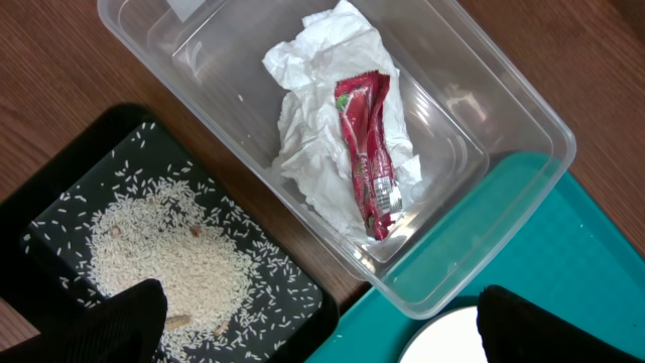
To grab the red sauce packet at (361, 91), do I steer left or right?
right
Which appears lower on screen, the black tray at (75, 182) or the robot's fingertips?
the robot's fingertips
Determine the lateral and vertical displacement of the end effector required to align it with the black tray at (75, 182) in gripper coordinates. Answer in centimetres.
22.9 cm left, then 5.8 cm down
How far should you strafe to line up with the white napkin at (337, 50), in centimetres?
1.2 cm right
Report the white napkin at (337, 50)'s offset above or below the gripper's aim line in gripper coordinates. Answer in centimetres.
5.0 cm up
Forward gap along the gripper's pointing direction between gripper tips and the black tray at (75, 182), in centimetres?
19.7 cm
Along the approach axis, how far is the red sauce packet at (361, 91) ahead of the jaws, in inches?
8.2 in
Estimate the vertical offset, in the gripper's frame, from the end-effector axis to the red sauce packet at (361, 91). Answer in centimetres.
2.0 cm up
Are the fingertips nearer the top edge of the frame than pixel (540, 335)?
yes
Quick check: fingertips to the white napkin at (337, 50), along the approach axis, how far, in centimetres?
24.0 cm
